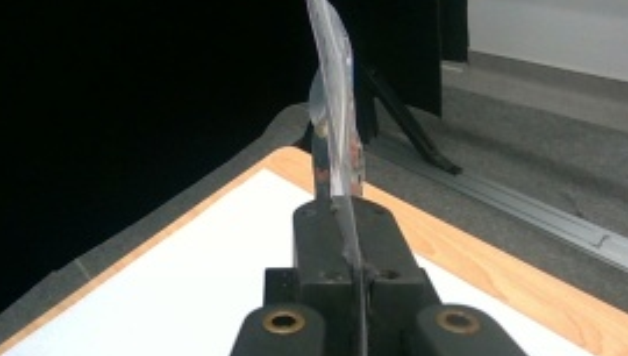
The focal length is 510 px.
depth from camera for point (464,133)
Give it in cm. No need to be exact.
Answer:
170 cm.
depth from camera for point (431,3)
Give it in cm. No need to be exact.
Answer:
137 cm.
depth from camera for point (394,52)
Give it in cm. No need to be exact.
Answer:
155 cm.
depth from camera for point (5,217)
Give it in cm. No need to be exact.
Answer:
119 cm.
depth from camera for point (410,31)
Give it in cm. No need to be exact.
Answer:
147 cm.
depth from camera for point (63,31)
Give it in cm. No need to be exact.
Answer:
114 cm.
